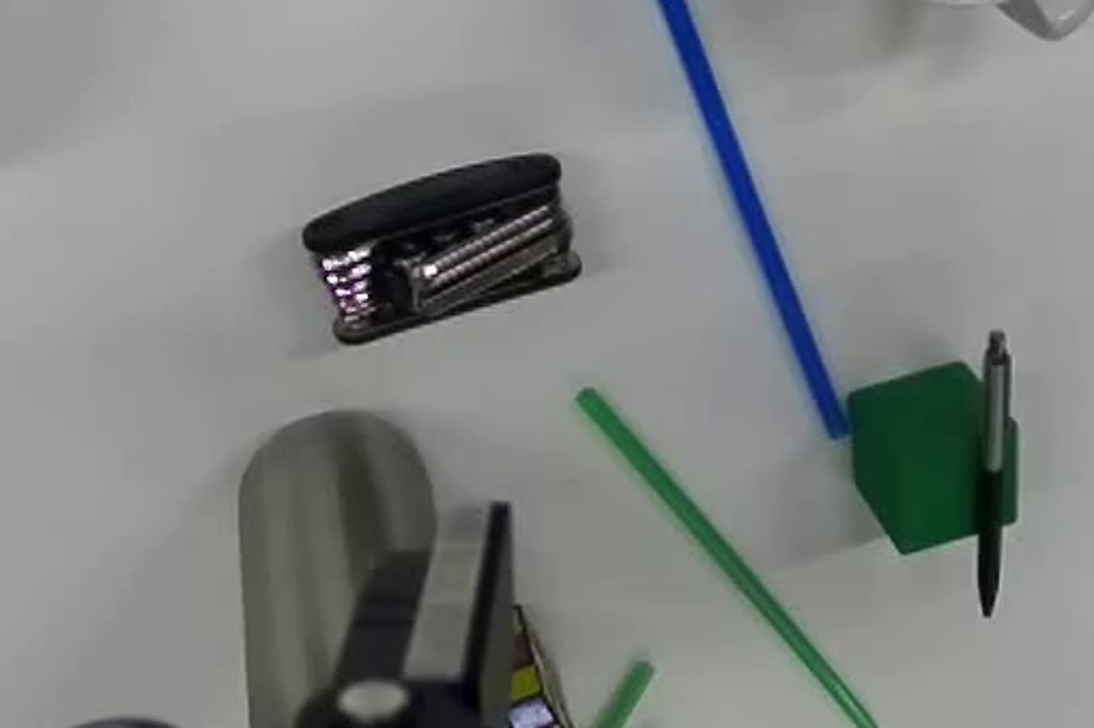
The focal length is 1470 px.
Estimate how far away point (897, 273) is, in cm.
56.5
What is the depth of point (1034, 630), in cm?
68.9
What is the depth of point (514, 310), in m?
0.535
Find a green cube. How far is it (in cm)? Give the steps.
Pixel: (920, 454)
Edge pixels: (913, 374), (930, 547)
Apparent size = sqrt((930 - 913)**2 + (547 - 374)**2) = 174 px
Actual size ~ 6.9 cm
Distance = focal length * actual size / apparent size = 1470 * 6.9 / 174 = 58.3 cm
